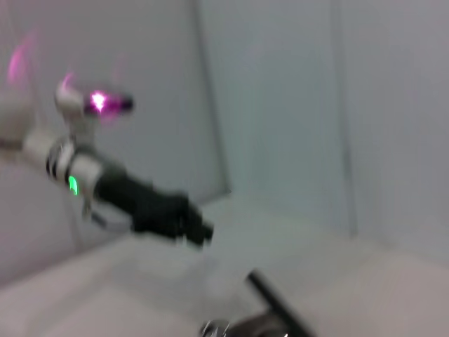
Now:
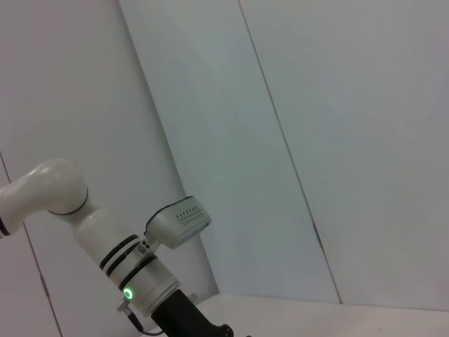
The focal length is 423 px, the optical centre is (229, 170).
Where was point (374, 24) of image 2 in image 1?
out of view
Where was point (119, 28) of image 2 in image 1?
out of view
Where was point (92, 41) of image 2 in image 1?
out of view
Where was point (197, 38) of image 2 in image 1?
out of view
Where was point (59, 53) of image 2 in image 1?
out of view
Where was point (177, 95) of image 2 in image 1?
out of view
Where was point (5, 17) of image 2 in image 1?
out of view
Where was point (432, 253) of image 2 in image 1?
out of view
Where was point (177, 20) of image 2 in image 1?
out of view
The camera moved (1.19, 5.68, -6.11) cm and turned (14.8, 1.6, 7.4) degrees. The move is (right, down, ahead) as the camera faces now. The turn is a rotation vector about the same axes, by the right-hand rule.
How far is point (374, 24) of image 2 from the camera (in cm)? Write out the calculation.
Same point in image 1: out of view, so can't triangulate
Estimated depth ≈ 58.3 cm
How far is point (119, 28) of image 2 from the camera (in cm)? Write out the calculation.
Same point in image 1: out of view, so can't triangulate
Estimated depth ≈ 107.5 cm
